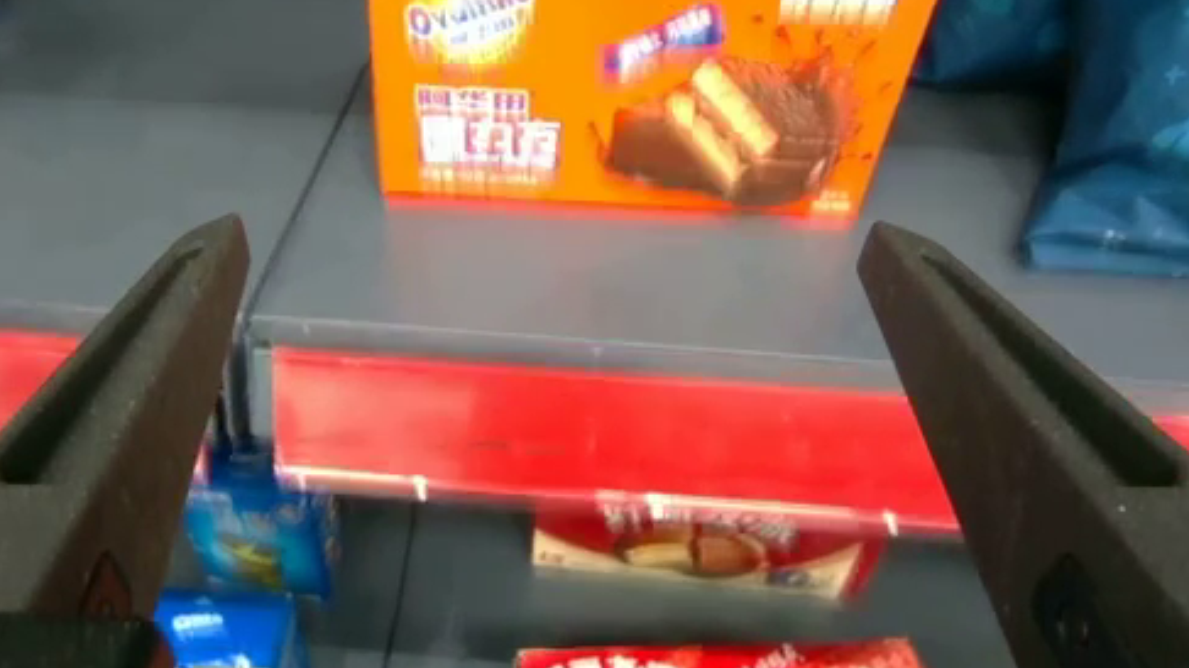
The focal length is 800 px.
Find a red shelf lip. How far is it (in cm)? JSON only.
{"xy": [395, 424], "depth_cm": 24.7}
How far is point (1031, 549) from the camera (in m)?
0.084
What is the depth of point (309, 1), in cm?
44.9
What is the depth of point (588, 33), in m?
0.264
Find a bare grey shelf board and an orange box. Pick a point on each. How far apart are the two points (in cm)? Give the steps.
Bare grey shelf board: at (693, 294), depth ~ 26.9 cm
Orange box: at (644, 45), depth ~ 26.8 cm
Gap across the image ~ 8.5 cm
Depth gap = 26.9 - 26.8 = 0.1 cm
Distance = sqrt(gap across the image**2 + depth gap**2) = sqrt(8.5**2 + 0.1**2) = 8.5 cm
